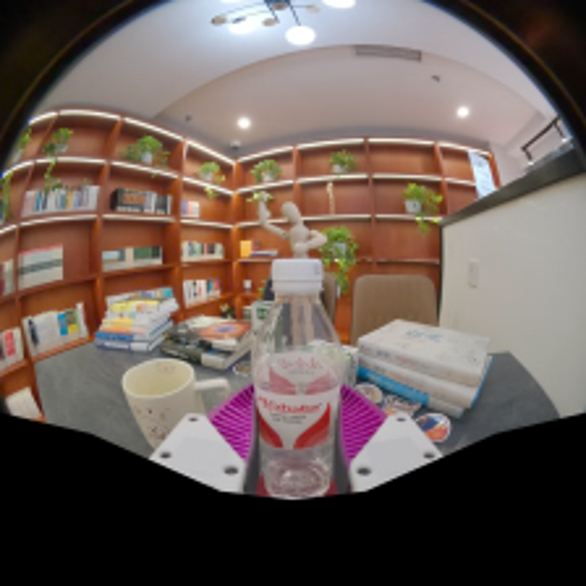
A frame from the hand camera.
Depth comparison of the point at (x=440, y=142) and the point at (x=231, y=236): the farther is the point at (x=231, y=236).
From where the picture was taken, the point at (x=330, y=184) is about 2.20 m away.
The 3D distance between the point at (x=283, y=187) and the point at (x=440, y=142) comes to 1.88 m.
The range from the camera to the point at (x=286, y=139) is 2.21 m.
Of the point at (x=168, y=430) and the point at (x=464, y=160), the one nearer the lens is the point at (x=168, y=430).
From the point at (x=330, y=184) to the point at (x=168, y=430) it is 2.45 m.
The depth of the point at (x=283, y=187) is 2.41 m.
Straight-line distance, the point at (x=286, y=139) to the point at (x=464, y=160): 2.08 m.
